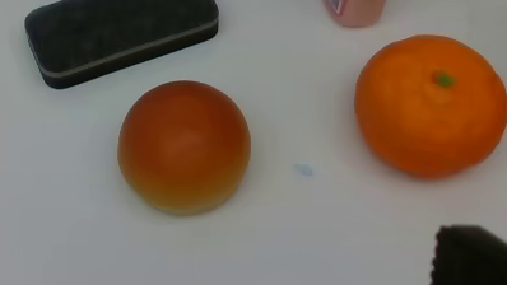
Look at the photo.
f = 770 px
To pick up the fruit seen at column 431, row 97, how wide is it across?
6.7cm
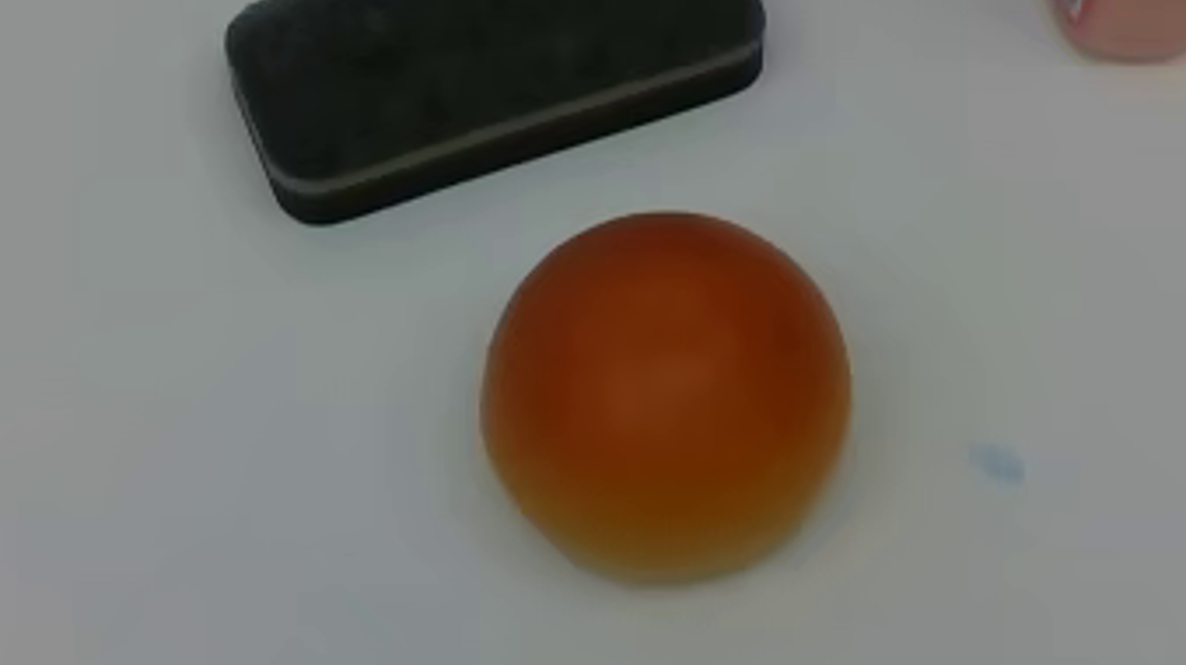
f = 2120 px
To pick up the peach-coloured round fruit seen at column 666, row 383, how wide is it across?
6.7cm
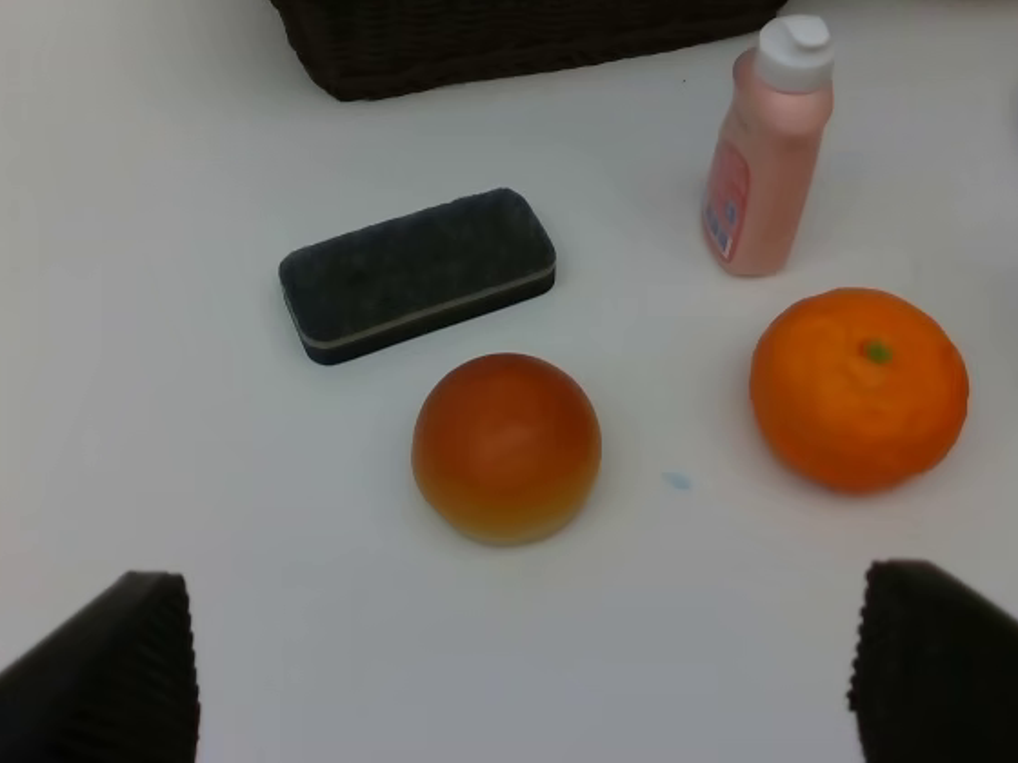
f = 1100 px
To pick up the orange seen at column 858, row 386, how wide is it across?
6.8cm
